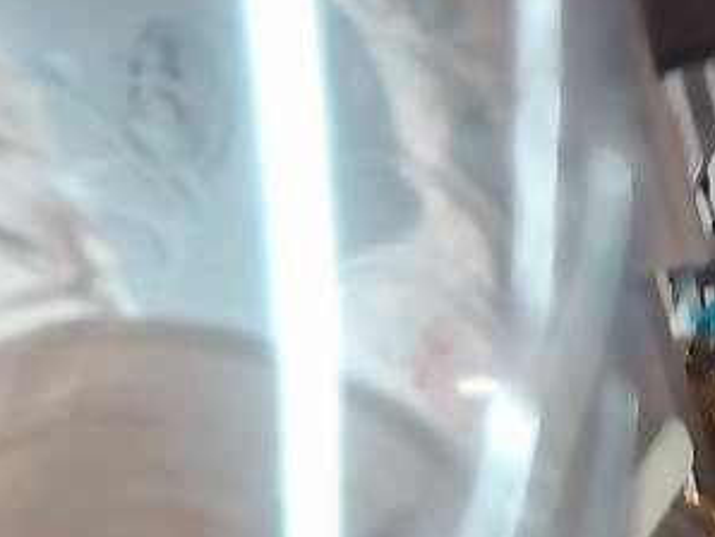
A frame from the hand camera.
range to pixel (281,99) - 13 inches
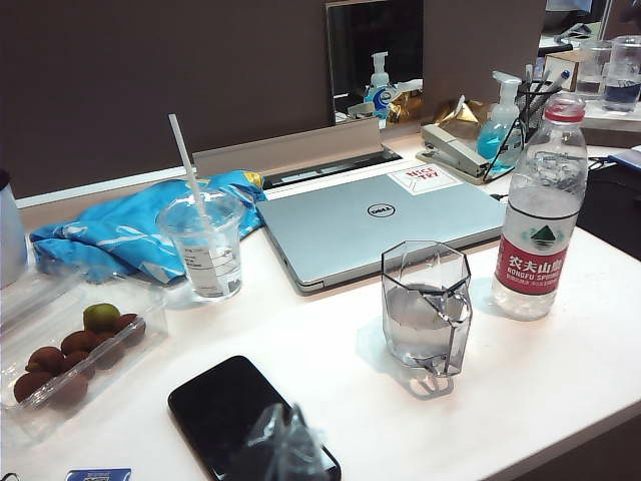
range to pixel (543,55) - 46 inches
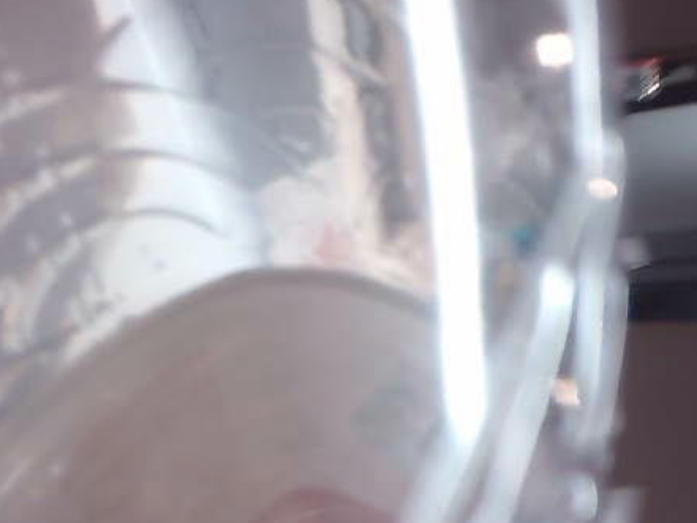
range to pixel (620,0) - 19 inches
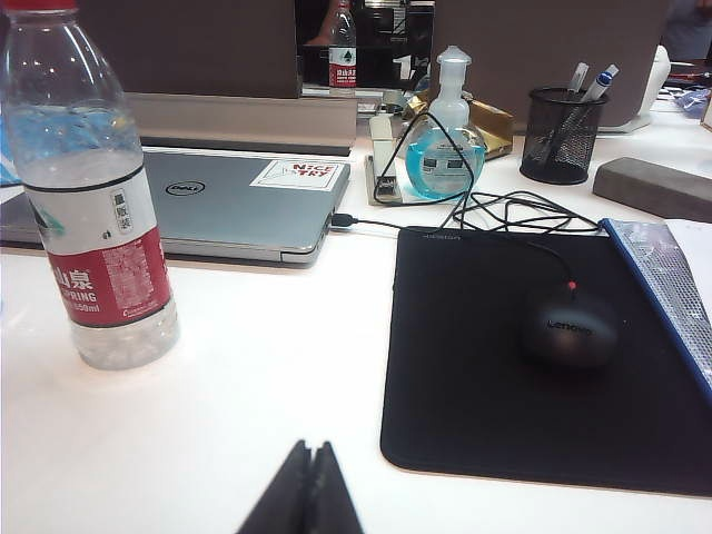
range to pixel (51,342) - 14 inches
